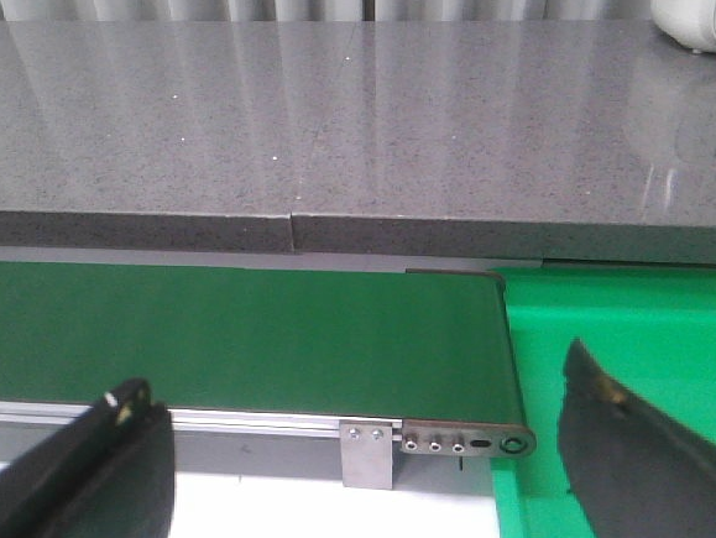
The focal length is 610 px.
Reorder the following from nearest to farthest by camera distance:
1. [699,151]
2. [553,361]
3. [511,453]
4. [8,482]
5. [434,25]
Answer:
[8,482]
[511,453]
[553,361]
[699,151]
[434,25]

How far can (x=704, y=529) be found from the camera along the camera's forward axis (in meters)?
0.073

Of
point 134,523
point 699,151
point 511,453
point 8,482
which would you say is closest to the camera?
point 8,482

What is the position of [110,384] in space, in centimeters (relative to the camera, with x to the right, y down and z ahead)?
(-16.7, 7.7, 41.2)

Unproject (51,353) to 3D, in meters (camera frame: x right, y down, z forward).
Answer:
(-0.218, 0.060, 0.436)

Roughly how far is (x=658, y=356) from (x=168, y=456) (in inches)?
19.48

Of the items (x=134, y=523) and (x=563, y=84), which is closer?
(x=134, y=523)

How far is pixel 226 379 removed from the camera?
414mm

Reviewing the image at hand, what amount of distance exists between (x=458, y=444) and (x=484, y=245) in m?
0.205

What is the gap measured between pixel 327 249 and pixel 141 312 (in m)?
0.169

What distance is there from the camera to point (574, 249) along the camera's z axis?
1.733 feet

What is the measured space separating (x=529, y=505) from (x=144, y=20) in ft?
3.368

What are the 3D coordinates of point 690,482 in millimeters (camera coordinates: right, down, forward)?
(41, 26, 76)

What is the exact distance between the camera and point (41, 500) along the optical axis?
0.247 feet

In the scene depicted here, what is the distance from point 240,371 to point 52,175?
328 mm

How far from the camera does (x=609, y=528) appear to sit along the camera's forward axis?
3.92 inches

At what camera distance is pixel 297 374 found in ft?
1.364

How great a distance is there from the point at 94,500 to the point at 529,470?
39.5 cm

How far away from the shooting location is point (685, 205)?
532mm

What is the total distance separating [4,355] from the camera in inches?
17.16

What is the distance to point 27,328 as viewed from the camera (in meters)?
0.457

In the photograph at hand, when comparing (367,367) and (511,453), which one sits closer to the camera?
(511,453)
